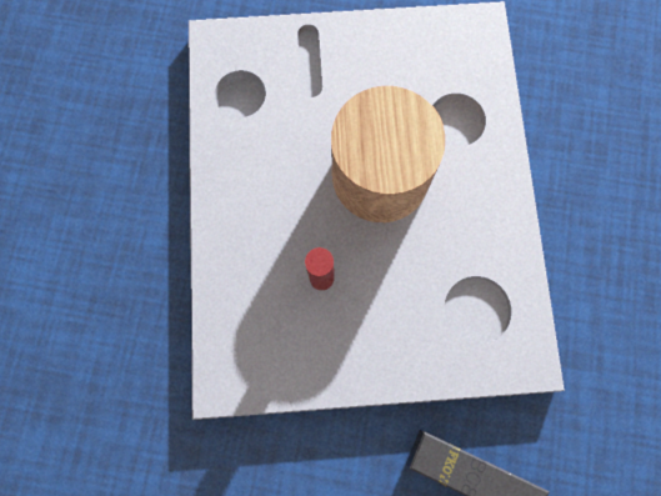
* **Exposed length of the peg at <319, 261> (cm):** 4
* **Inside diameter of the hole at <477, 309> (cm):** 3
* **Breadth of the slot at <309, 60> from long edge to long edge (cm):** 1
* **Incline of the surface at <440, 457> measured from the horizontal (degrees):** 0
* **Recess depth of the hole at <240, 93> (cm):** 1
